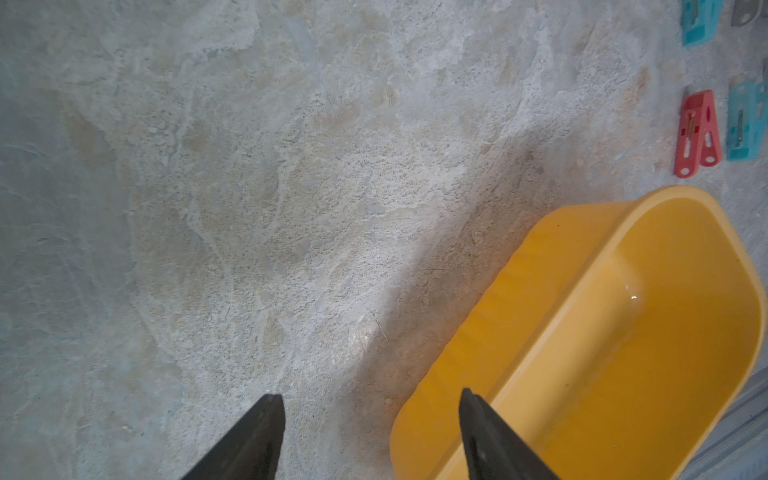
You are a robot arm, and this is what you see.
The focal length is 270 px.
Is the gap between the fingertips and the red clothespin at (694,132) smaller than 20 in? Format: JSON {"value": true}
